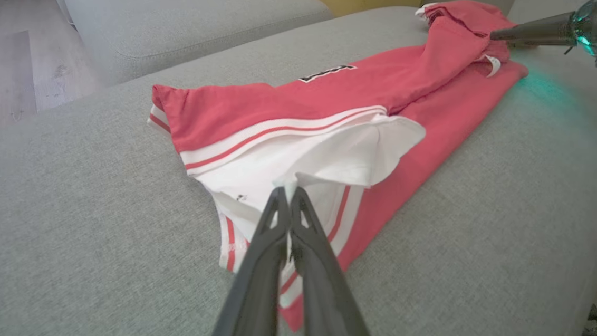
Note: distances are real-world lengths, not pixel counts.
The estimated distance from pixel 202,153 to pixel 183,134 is 2 cm.
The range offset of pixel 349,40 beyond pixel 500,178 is 16 cm.
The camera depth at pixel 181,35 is 49 cm.
